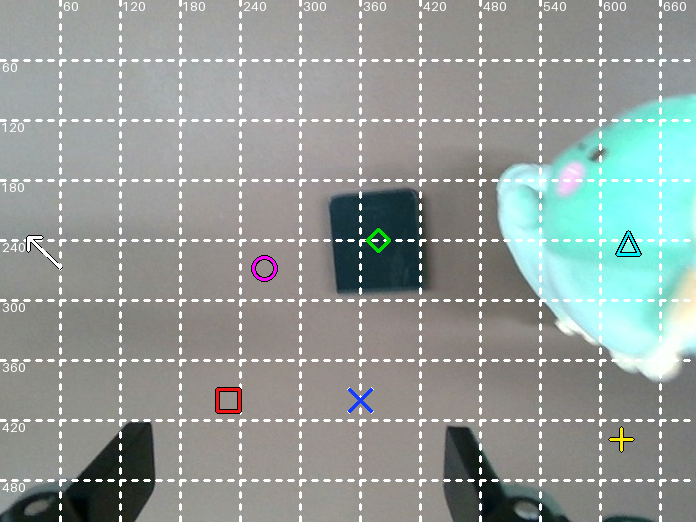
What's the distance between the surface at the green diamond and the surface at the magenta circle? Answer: I get 10.7 centimeters.
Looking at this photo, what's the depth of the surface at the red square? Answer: Somewhere near 47.1 centimeters.
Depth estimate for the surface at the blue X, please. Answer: Roughly 44.6 centimeters from the viewpoint.
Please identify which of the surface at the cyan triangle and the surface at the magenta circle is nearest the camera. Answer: Should be the surface at the cyan triangle.
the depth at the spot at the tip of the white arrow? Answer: Estimated at 47.3 centimeters.
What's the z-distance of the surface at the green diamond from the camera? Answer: Looks like 40.3 centimeters.
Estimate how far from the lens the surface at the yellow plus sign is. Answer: Looks like 41.2 centimeters.
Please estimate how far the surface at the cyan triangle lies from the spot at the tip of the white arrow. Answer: Around 50.4 centimeters.
